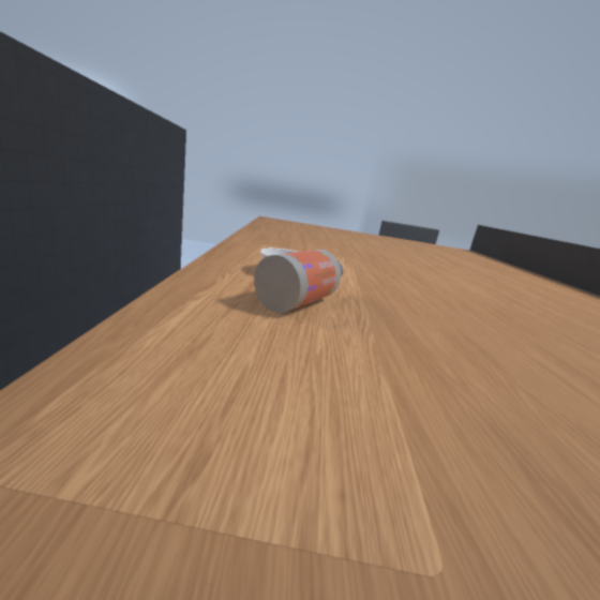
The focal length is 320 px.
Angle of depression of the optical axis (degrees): 19
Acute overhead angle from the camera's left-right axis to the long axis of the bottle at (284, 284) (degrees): 56
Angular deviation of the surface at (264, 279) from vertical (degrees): 0
